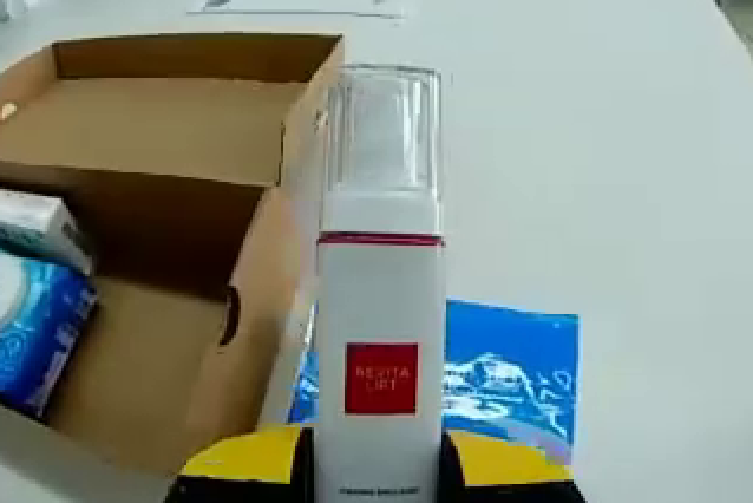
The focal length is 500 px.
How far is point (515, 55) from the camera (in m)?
0.474
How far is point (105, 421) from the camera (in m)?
0.270
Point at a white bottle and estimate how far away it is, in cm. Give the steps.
Position in the image: (378, 331)
Edges: (317, 322), (442, 324)
Size in the image = √((442 − 317)² + (324 − 322)²) = 125 px
True size ≈ 2.5 cm
Distance = focal length × true size / size in the image = 500 × 2.5 / 125 = 10.0 cm
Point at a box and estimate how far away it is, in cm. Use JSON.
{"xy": [173, 142], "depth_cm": 30.8}
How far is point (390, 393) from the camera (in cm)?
9.7
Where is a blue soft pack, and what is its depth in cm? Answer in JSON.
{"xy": [5, 317], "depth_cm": 25.5}
